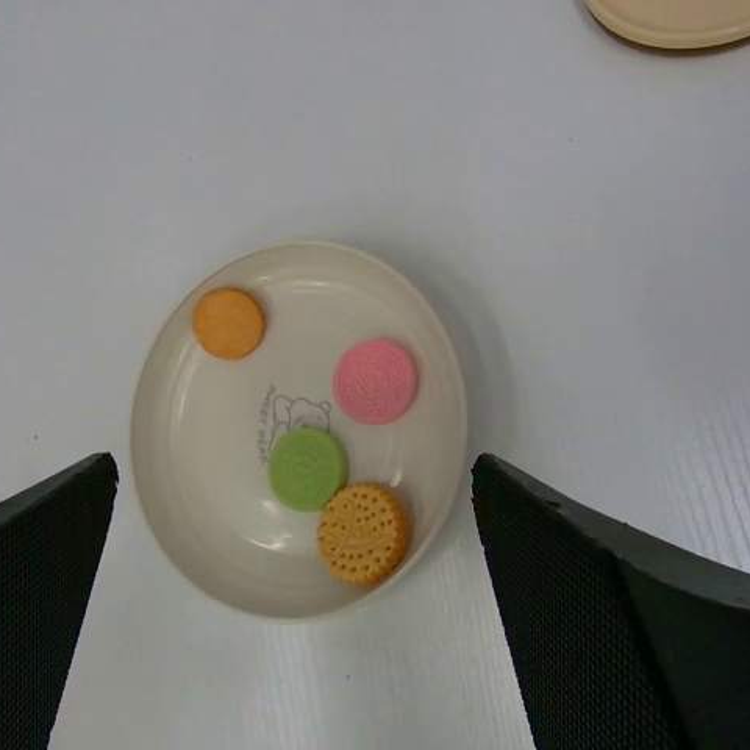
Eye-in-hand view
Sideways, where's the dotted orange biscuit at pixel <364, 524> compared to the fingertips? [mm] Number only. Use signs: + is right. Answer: +33
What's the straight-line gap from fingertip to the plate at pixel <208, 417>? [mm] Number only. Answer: 217
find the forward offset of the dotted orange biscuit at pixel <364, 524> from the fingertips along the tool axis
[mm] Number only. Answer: 55
